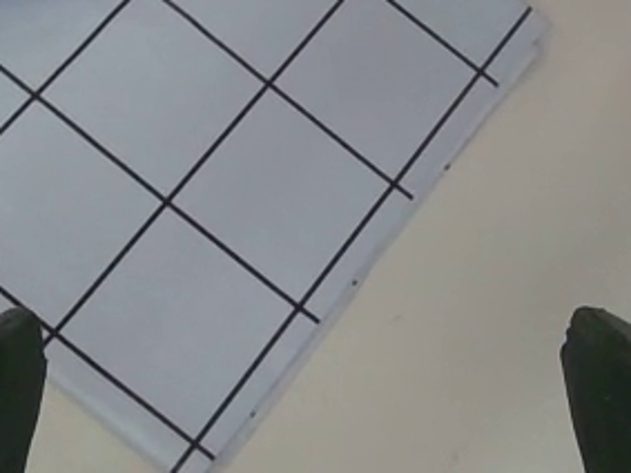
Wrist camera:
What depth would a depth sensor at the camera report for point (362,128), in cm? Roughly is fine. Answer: Around 45 cm
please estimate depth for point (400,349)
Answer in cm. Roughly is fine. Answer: Around 43 cm
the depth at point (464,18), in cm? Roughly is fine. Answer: Around 48 cm
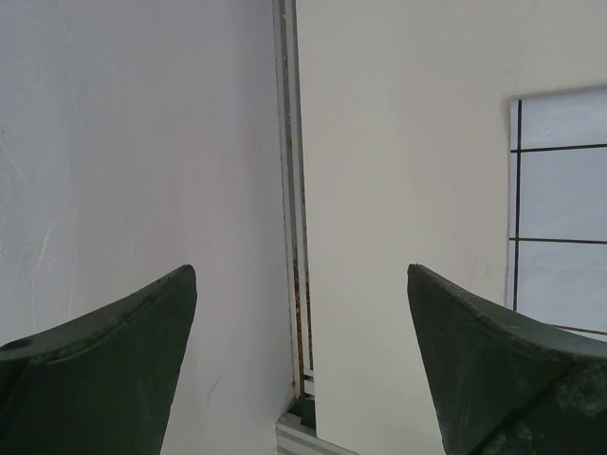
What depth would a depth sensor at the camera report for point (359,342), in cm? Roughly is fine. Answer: Around 46 cm
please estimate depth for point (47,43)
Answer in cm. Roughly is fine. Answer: Around 28 cm
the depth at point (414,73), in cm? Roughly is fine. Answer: Around 38 cm
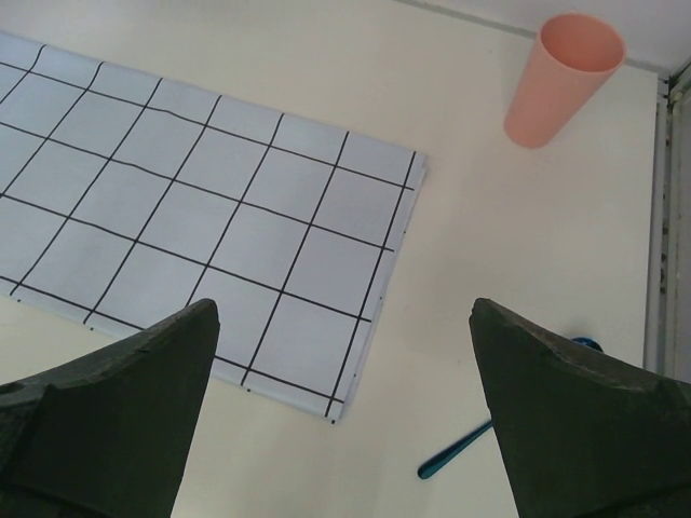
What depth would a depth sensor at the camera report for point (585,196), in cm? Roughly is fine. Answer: Around 49 cm
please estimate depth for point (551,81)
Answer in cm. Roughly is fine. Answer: Around 42 cm
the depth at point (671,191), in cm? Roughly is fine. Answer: Around 53 cm
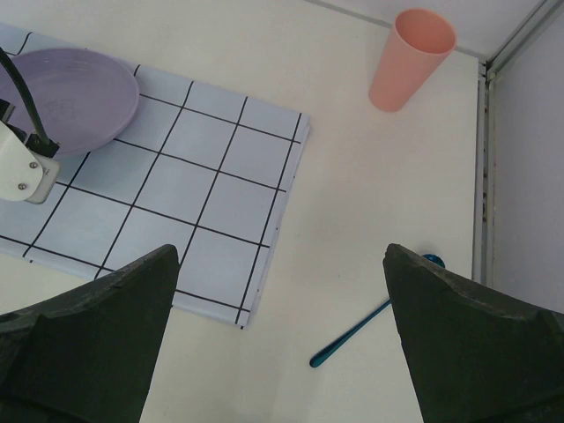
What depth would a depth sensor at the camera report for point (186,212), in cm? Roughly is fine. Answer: Around 43 cm
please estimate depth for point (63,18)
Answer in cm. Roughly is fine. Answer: Around 53 cm
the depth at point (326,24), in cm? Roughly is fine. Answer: Around 61 cm
